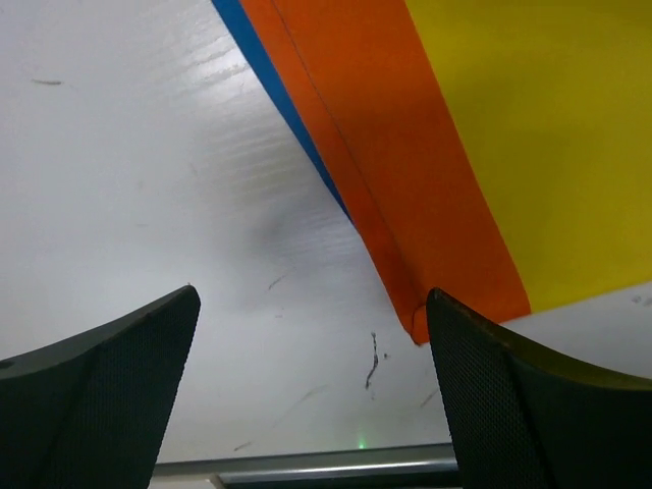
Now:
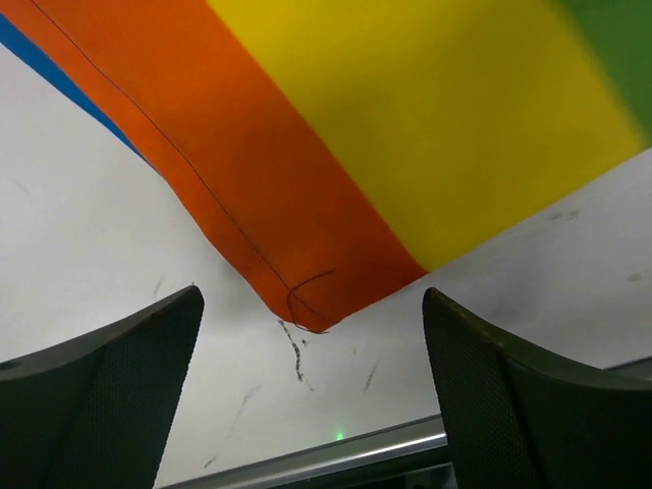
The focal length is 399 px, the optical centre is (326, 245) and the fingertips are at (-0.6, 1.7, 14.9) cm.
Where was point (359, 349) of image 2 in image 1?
[430, 372]
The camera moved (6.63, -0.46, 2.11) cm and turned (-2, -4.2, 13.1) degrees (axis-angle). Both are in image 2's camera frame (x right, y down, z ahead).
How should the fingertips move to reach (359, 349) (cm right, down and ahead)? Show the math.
Match in image 1: (430, 372)
Lens distortion: small
With the camera's turn undone = (430, 372) rotated by (2, 4.2, -13.1) degrees = (486, 329)
Parallax in x = 486 - 359 = 127 px
Pixels from centre = 486 - 326 = 160 px
Depth = (focal length × move right - pixels from centre × move ahead) / parallax = (399 × 6.63 - 160 × 2.11) / 127 = (2645.37 - 337.6) / 127 = 2307.77 / 127 = 18.2 cm
Right of the camera = (x - centre x) × depth / focal length = (359 - 326) × 18.2 / 399 = 1.5 cm
Down from the camera = (y - centre y) × depth / focal length = (349 - 245) × 18.2 / 399 = 4.7 cm
From the fingertips = (right, down, depth) - fingertips = (1.5, 4.7, 18.2) - (-0.6, 1.7, 14.9) = (2.1, 3.0, 3.3) cm
Between the fingers? no
